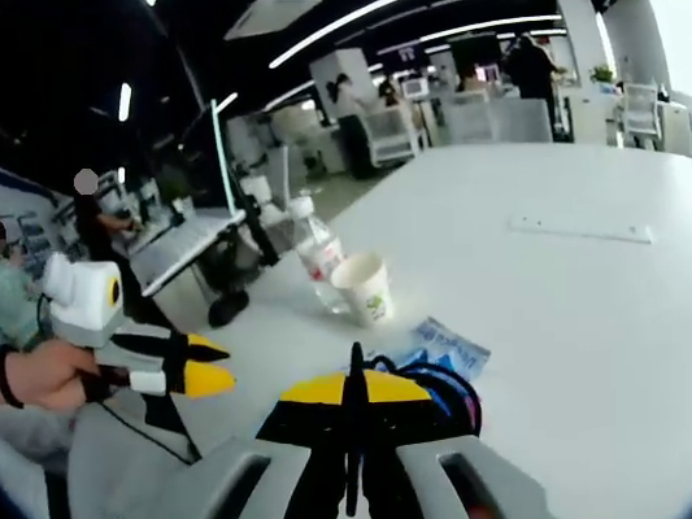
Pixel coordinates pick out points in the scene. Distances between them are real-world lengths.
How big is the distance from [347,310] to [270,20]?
3218 mm

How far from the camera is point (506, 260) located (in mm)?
372

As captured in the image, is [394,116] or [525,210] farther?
[394,116]

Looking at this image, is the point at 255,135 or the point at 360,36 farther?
the point at 255,135

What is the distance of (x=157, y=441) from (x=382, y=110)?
274.9cm

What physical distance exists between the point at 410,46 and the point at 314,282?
348.6 cm

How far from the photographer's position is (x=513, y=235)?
412 mm

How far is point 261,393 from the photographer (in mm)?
323

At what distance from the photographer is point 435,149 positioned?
3.368 feet

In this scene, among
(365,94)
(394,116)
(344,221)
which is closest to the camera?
(344,221)

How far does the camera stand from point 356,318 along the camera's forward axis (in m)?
0.369

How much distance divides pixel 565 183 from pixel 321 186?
3.685m

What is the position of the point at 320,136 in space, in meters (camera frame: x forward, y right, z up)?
(3.921, -0.398, 1.880)

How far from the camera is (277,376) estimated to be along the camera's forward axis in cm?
34.2

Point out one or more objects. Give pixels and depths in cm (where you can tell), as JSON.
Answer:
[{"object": "cable", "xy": [474, 401]}, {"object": "strip", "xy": [579, 227], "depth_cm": 35.1}, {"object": "packet", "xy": [447, 343], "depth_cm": 27.5}]

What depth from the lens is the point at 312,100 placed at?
398.1 centimetres

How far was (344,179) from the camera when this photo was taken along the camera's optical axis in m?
3.812

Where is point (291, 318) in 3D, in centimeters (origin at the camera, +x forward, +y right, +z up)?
(43.9, -8.9, -9.7)
